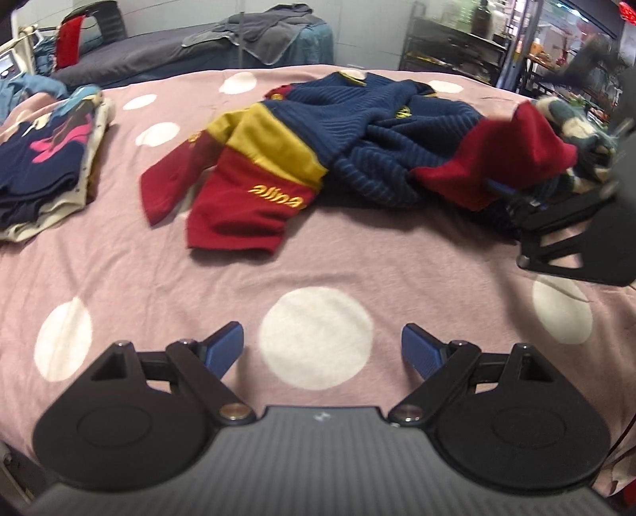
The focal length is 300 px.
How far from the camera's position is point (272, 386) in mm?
155

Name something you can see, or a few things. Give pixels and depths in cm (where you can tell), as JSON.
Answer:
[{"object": "checked garment", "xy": [572, 123]}, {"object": "shelf rack", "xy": [456, 43], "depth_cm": 72.8}, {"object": "pink spotted bedspread", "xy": [198, 286], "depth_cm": 19.6}]

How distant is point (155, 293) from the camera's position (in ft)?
0.623

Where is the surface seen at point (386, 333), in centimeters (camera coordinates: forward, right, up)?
(17.3, 4.0, -4.6)

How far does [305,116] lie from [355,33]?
140.3 cm

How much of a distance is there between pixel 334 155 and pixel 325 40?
1.107 m

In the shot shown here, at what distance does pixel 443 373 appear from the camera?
0.076m

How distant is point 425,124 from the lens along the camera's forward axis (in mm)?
207

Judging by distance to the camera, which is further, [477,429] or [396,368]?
[396,368]

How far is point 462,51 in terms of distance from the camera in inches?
29.12

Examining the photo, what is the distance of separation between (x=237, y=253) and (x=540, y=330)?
0.231 meters

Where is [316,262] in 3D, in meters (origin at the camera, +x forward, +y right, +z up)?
(0.208, -0.003, -0.004)

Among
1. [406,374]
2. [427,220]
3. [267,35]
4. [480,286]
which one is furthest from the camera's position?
[267,35]

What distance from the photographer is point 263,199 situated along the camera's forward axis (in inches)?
8.83

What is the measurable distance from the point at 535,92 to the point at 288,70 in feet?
13.617

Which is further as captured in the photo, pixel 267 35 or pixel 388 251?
pixel 267 35

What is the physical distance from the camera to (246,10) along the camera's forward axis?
1.157m

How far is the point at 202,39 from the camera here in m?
0.705
